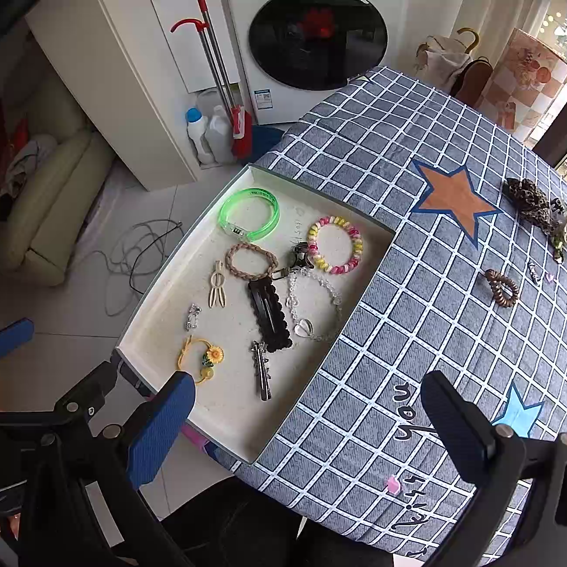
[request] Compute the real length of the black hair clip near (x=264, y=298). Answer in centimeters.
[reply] Approximately 7.9 centimeters.
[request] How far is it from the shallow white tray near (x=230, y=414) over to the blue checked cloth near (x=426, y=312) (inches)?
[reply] 9.9 inches or so.
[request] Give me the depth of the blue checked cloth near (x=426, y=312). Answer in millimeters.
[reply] That's 290 millimeters.
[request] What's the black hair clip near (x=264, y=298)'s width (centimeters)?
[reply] 2.9 centimeters
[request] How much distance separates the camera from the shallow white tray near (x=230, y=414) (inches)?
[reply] 10.5 inches.
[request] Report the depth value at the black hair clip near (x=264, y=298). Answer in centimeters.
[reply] Roughly 29.1 centimeters from the viewpoint.
